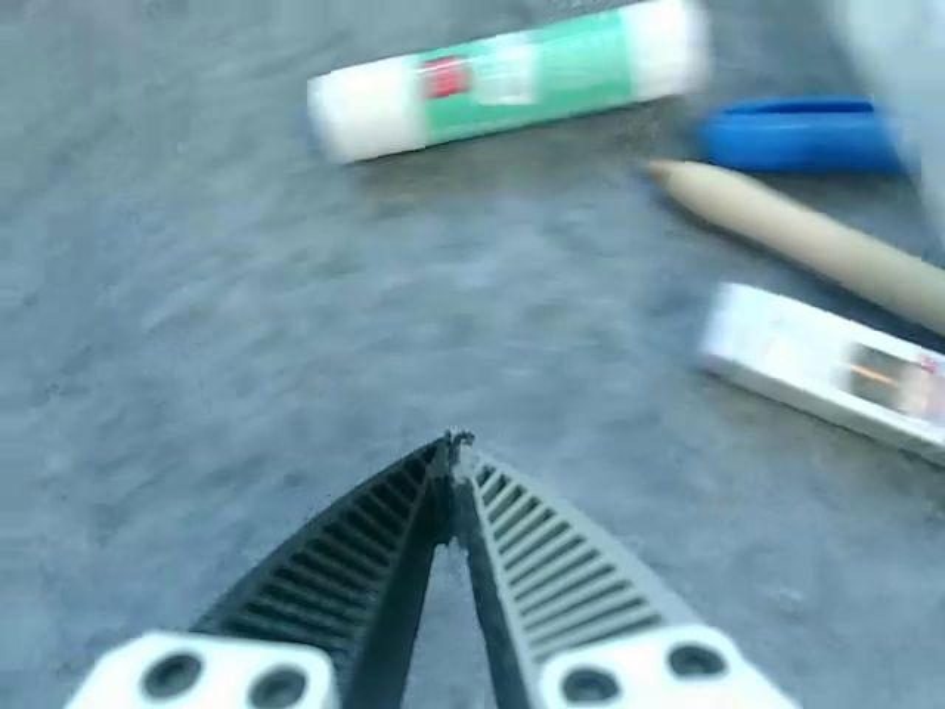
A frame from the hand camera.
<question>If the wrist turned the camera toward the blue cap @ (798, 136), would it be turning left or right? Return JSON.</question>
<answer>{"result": "right"}</answer>
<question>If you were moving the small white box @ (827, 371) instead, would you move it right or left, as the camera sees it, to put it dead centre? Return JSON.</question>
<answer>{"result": "left"}</answer>
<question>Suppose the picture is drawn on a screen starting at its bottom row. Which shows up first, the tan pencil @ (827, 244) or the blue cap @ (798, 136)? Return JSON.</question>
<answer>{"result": "the tan pencil"}</answer>
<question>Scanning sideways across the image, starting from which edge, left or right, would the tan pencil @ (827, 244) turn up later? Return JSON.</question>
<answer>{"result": "left"}</answer>
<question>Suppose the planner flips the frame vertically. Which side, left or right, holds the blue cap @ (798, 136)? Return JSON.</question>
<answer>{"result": "right"}</answer>
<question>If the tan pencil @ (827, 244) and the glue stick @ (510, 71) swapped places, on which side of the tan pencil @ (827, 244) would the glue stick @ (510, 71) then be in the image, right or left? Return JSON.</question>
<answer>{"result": "right"}</answer>
